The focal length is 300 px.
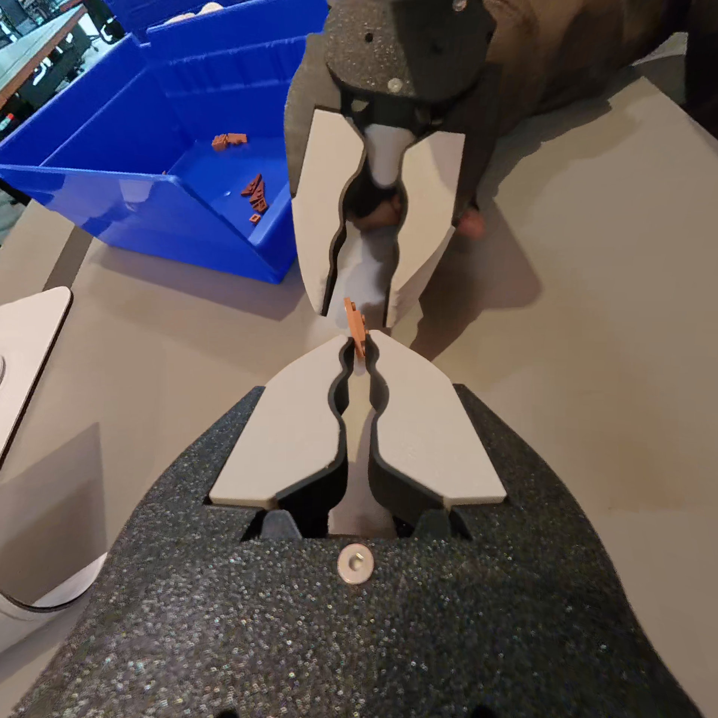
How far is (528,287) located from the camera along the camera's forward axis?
18.7 centimetres

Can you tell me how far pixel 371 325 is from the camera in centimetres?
20.7

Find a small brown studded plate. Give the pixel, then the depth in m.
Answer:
(355, 324), 0.144 m

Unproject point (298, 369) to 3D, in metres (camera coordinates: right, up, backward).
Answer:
(-0.021, -0.003, -0.102)

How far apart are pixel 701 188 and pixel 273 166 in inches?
13.62

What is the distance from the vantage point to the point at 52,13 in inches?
144.26

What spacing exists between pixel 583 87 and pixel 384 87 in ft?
0.69

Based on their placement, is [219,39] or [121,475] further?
[219,39]

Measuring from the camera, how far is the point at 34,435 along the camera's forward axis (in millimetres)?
248

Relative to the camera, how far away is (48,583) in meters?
0.19

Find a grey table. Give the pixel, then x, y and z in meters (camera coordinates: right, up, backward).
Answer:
[583,349], at (0.121, 0.005, -0.163)

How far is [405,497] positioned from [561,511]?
0.03 meters

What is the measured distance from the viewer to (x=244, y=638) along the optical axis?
42 millimetres

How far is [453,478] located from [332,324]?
163 mm

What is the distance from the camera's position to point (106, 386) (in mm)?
250

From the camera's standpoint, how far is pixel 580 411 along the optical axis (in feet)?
0.49

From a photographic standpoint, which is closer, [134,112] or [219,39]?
[219,39]

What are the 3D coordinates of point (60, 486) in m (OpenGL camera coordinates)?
(-0.217, -0.093, -0.218)

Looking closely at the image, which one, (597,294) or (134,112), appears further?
(134,112)
